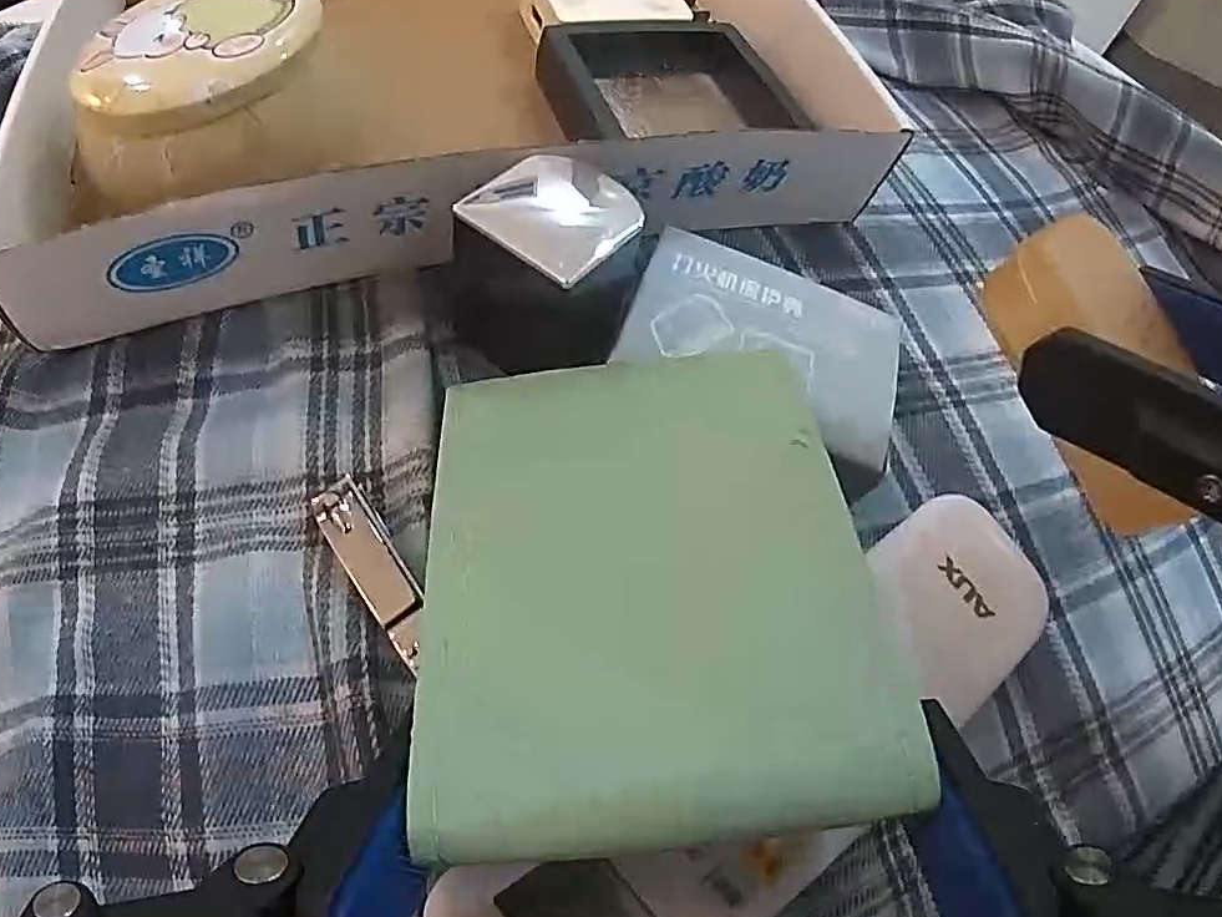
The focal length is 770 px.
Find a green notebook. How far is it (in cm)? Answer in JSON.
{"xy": [667, 592], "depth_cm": 11.2}
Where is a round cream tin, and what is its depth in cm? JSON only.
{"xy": [202, 45], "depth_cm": 12.8}
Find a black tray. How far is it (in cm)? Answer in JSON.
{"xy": [680, 79], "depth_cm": 22.7}
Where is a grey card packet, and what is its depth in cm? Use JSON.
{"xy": [776, 328], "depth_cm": 16.6}
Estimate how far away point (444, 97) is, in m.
0.20
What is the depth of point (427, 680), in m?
0.10
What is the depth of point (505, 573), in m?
0.12
